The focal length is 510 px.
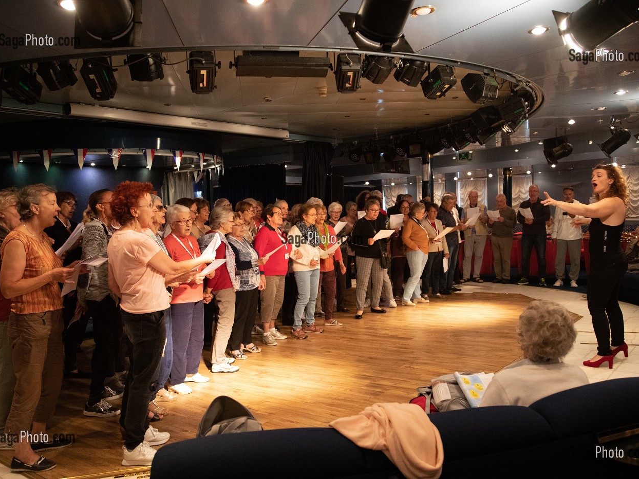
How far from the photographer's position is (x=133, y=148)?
891 centimetres

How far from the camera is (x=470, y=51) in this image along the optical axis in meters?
5.13

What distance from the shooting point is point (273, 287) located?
221 inches

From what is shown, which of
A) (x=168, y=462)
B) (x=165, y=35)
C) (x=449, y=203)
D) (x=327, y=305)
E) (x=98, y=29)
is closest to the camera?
(x=168, y=462)

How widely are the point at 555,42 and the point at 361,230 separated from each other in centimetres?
318

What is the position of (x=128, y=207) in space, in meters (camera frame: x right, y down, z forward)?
(-1.06, -0.18, 2.88)

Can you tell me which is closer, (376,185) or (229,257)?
(229,257)

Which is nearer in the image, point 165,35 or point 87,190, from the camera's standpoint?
point 165,35

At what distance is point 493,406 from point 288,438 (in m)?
0.66

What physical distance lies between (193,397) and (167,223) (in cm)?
148

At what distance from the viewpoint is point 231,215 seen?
4691 mm

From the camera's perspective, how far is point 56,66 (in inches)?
194

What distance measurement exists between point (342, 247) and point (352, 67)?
3.64 m

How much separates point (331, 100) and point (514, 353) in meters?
4.67

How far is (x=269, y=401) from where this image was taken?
3904mm

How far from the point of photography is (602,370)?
4.31 m

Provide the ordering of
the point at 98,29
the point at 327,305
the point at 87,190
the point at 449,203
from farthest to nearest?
the point at 87,190 → the point at 449,203 → the point at 327,305 → the point at 98,29

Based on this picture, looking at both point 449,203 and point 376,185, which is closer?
point 449,203

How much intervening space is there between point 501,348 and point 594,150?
892 cm

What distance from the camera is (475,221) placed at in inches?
346

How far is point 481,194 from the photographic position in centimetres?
1771

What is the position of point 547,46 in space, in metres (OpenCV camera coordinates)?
(2.22, -1.87, 5.00)

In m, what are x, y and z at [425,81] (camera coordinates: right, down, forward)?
(1.20, -1.79, 5.84)
